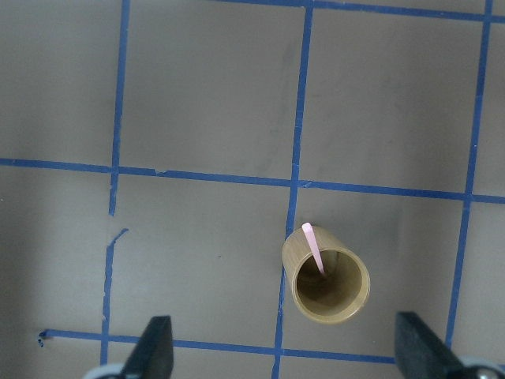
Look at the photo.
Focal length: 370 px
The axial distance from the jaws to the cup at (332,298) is 25.6 centimeters.
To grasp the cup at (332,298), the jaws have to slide right.
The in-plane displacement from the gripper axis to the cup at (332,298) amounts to 7.8 centimeters right and 9.7 centimeters down.
